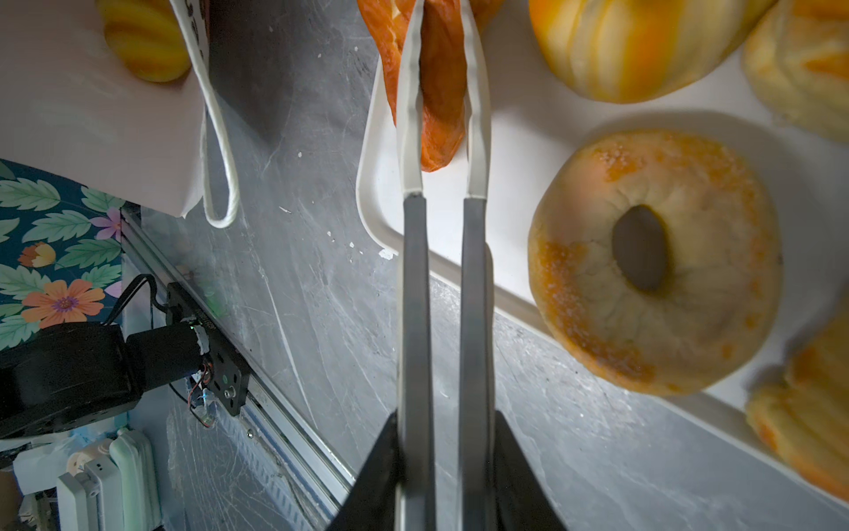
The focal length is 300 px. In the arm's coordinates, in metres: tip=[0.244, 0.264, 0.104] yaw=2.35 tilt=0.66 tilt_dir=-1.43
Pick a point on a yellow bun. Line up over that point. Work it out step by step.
Yellow bun: pixel (661, 341)
Going straight down, the gripper lands at: (524, 337)
Gap right in the picture ≈ 0.059 m
Gap up in the picture ≈ 0.020 m
Picture right, in the arm's axes = (cos(yaw), sin(yaw)) = (cos(2.35), sin(2.35)) = (-0.703, 0.711)
Picture up, in the arm's axes = (-sin(yaw), cos(yaw)) = (-0.711, -0.703)
Move = gap right * picture right + gap up * picture up = 0.059 * (-0.703, 0.711) + 0.020 * (-0.711, -0.703) = (-0.056, 0.028) m
New position = tip + move = (0.244, 0.264) + (-0.056, 0.028) = (0.188, 0.292) m
Distance to move = sqrt((-0.056)^2 + 0.028^2) = 0.063 m
Lined up to begin with (within 0.02 m)? 0.063 >= 0.02, so no
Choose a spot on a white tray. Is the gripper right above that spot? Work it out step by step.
White tray: pixel (546, 120)
Going straight down, the gripper lands at: (524, 337)
Gap right in the picture ≈ 0.011 m
Gap up in the picture ≈ 0.109 m
Picture right, in the arm's axes = (cos(yaw), sin(yaw)) = (cos(2.35), sin(2.35)) = (-0.703, 0.711)
Picture up, in the arm's axes = (-sin(yaw), cos(yaw)) = (-0.711, -0.703)
Move = gap right * picture right + gap up * picture up = 0.011 * (-0.703, 0.711) + 0.109 * (-0.711, -0.703) = (-0.085, -0.069) m
New position = tip + move = (0.244, 0.264) + (-0.085, -0.069) = (0.159, 0.195) m
Distance to move = sqrt((-0.085)^2 + (-0.069)^2) = 0.109 m
Lined up (within 0.02 m)? 0.109 >= 0.02, so no
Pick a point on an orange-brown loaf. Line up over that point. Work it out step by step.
Orange-brown loaf: pixel (452, 59)
Going straight down, the gripper lands at: (524, 337)
Gap right in the picture ≈ -0.013 m
Gap up in the picture ≈ 0.119 m
Picture right, in the arm's axes = (cos(yaw), sin(yaw)) = (cos(2.35), sin(2.35)) = (-0.703, 0.711)
Picture up, in the arm's axes = (-sin(yaw), cos(yaw)) = (-0.711, -0.703)
Move = gap right * picture right + gap up * picture up = -0.013 * (-0.703, 0.711) + 0.119 * (-0.711, -0.703) = (-0.075, -0.093) m
New position = tip + move = (0.244, 0.264) + (-0.075, -0.093) = (0.169, 0.171) m
Distance to move = sqrt((-0.075)^2 + (-0.093)^2) = 0.119 m
Lined up to begin with (within 0.02 m)? 0.119 >= 0.02, so no
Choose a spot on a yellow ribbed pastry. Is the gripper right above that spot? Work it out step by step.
Yellow ribbed pastry: pixel (143, 34)
Going straight down, the gripper lands at: (524, 337)
Gap right in the picture ≈ -0.265 m
Gap up in the picture ≈ 0.193 m
Picture right, in the arm's axes = (cos(yaw), sin(yaw)) = (cos(2.35), sin(2.35)) = (-0.703, 0.711)
Picture up, in the arm's axes = (-sin(yaw), cos(yaw)) = (-0.711, -0.703)
Move = gap right * picture right + gap up * picture up = -0.265 * (-0.703, 0.711) + 0.193 * (-0.711, -0.703) = (0.049, -0.324) m
New position = tip + move = (0.244, 0.264) + (0.049, -0.324) = (0.293, -0.060) m
Distance to move = sqrt(0.049^2 + (-0.324)^2) = 0.328 m
Lined up (within 0.02 m)? 0.328 >= 0.02, so no
